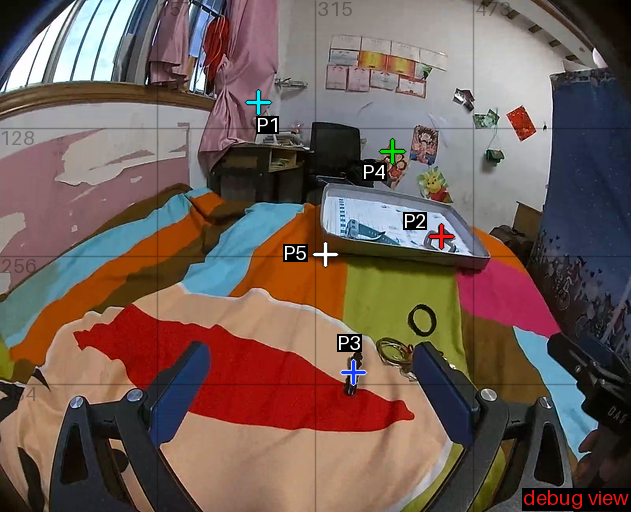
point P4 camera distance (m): 1.953
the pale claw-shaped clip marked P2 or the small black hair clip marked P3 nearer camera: small black hair clip
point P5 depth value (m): 0.422
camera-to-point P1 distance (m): 1.388
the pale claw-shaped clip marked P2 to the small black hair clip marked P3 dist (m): 0.303
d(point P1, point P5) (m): 1.589
